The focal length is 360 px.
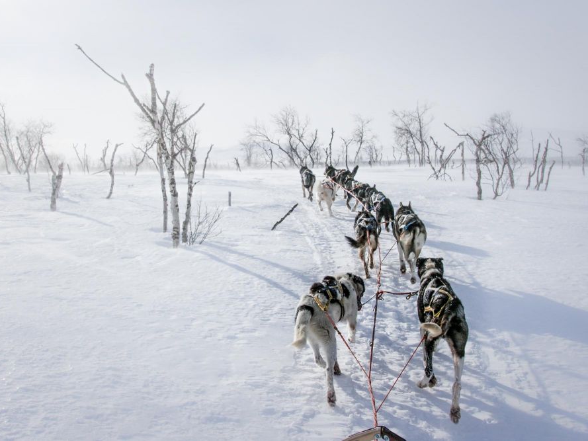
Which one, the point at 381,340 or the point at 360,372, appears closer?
the point at 360,372

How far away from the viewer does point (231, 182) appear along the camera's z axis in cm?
2538

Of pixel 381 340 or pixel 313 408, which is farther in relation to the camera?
pixel 381 340

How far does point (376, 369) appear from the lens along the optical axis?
3.91 metres

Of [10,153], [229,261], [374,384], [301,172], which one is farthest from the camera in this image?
[10,153]

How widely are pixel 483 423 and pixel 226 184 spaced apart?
22036mm

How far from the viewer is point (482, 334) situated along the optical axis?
4657mm

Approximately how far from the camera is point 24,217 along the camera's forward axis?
1095 cm

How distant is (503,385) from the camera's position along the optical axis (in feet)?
11.9

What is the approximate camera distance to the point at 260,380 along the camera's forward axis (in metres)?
3.50

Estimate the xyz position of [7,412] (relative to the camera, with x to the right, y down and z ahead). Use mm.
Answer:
(-2089, 1404, 2694)

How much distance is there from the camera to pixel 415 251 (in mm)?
6540

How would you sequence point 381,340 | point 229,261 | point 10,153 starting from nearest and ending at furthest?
point 381,340
point 229,261
point 10,153

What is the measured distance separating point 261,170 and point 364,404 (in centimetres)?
3771

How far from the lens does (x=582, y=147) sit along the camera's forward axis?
69.6 meters

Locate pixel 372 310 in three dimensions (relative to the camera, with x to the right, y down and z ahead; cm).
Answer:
(118, 136, 542)

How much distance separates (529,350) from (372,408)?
2.36m

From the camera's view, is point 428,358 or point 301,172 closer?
point 428,358

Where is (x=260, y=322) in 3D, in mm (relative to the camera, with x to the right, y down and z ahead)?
(-443, 1340, 4758)

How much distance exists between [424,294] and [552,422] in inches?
59.8

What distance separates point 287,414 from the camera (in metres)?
3.09

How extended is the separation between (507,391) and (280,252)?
5.39 metres

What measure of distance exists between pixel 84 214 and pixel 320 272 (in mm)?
9370
